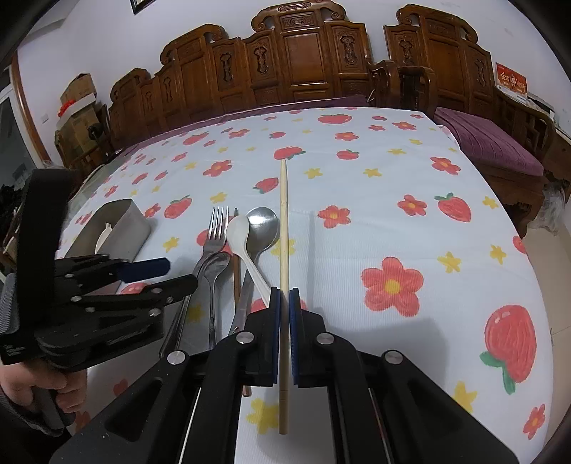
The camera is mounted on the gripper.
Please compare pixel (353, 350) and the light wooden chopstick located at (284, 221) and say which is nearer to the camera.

It looks like pixel (353, 350) is nearer.

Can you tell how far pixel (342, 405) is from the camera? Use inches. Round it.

Estimated at 2 inches.

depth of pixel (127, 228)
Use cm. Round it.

Depth: 23 centimeters.

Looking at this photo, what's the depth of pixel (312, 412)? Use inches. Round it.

Approximately 4 inches.

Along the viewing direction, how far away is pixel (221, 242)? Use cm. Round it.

23 centimeters from the camera.

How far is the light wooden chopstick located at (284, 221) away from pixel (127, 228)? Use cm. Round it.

About 22 centimeters apart.

